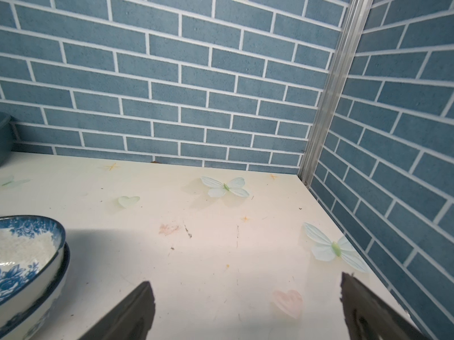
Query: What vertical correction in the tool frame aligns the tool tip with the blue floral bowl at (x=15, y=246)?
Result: 51 mm down
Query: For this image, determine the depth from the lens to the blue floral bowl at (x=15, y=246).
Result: 186 mm
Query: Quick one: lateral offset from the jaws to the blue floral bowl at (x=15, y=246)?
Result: 222 mm to the left
